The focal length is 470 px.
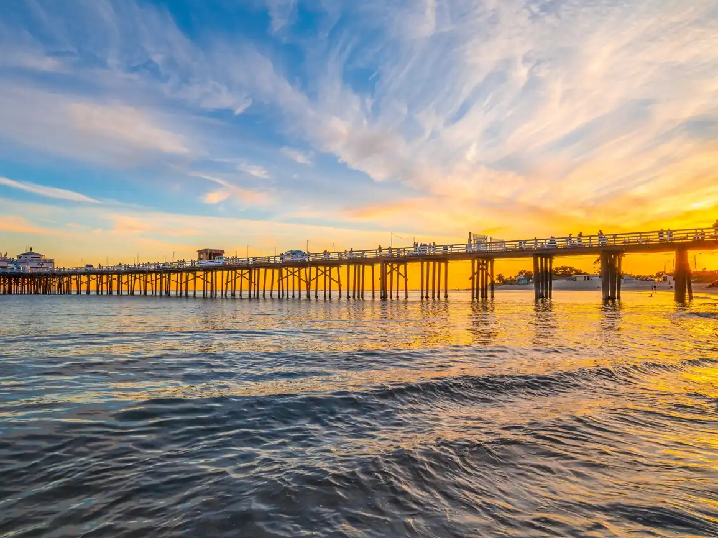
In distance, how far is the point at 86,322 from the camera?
1022 inches

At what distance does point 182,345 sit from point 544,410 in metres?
12.0

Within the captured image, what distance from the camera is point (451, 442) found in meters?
6.48

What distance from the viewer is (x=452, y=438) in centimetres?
664

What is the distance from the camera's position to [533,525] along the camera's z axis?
4.40 metres

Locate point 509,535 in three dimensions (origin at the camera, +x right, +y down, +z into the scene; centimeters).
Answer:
(117, 219, 420)

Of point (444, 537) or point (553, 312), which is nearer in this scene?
point (444, 537)

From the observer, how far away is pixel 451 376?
1074 centimetres

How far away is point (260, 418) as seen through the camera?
287 inches

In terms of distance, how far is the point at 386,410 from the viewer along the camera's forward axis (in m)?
8.06

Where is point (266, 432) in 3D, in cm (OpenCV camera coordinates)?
(-137, 236, 662)

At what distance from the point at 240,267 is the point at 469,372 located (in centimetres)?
6416

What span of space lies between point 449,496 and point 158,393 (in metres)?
5.95

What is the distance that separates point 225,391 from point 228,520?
5072mm

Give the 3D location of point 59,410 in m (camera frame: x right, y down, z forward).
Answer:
(-4.98, 2.39, 7.04)

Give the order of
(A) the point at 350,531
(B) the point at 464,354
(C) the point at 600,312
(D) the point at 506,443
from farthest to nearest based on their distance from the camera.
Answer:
(C) the point at 600,312, (B) the point at 464,354, (D) the point at 506,443, (A) the point at 350,531

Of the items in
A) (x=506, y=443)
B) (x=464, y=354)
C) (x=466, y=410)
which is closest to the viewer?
(x=506, y=443)

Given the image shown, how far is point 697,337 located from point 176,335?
1959 centimetres

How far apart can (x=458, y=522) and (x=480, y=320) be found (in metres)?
24.0

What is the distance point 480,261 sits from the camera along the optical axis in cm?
5503

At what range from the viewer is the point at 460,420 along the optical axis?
7609mm

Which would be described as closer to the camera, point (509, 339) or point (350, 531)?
point (350, 531)

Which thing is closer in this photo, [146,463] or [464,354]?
[146,463]
